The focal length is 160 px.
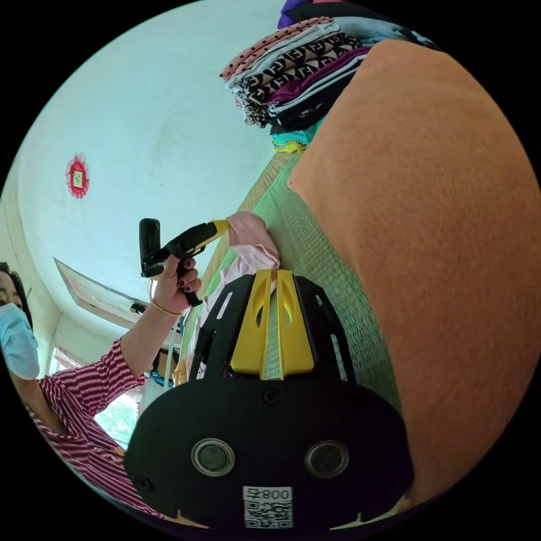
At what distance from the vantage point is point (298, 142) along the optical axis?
328 millimetres

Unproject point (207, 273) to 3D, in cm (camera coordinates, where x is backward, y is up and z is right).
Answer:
(-106.4, 1.4, -46.1)

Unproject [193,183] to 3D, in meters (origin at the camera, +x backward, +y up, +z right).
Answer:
(-0.748, 0.524, -0.449)

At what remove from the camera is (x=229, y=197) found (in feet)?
2.79

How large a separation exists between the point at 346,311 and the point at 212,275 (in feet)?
2.73

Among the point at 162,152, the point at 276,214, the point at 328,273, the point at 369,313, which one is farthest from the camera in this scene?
the point at 162,152

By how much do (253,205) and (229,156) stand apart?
36.7 cm

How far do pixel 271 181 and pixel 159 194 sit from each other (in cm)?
71.9

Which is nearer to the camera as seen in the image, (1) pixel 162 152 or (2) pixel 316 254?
(2) pixel 316 254

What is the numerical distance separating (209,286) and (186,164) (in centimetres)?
70.0

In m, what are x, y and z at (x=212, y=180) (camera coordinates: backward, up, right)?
(-0.759, 0.532, -0.338)

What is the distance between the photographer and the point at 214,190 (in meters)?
0.81

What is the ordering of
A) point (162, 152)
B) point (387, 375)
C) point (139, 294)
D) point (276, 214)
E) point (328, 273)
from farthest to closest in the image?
1. point (139, 294)
2. point (162, 152)
3. point (276, 214)
4. point (328, 273)
5. point (387, 375)

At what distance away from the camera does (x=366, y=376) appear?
114 millimetres

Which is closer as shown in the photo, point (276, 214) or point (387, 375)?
point (387, 375)

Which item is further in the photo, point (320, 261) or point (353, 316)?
point (320, 261)

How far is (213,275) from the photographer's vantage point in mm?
858

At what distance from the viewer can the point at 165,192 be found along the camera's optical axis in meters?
0.74

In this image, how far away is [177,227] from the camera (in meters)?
0.93

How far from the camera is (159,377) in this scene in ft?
7.27

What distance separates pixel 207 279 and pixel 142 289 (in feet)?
3.23

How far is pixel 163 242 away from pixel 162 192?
1.254ft

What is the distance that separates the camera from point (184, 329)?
55.38 inches
